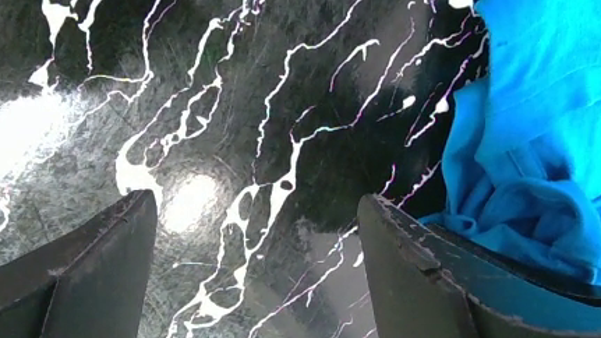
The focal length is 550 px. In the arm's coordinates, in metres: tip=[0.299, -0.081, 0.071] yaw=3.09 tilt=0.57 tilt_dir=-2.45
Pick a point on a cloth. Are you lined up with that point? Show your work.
Cloth: at (576, 157)
Spot straight below the gripper: (187, 113)
Error right in the image ≈ 0.174 m
Error up in the image ≈ -0.040 m
Image right, in the arm's axes = (cos(yaw), sin(yaw)) = (cos(3.09), sin(3.09)) = (-0.999, 0.052)
Image up, in the arm's axes = (-sin(yaw), cos(yaw)) = (-0.052, -0.999)
Move = error right × image right + error up × image up = 0.174 × (-0.999, 0.052) + (-0.040) × (-0.052, -0.999) = (-0.172, 0.049) m
New position = tip + move = (0.299, -0.081) + (-0.172, 0.049) = (0.127, -0.032) m
Distance to move = √((-0.172)² + 0.049²) = 0.179 m
Lined up (within 0.02 m)? 0.179 ≥ 0.02, so no
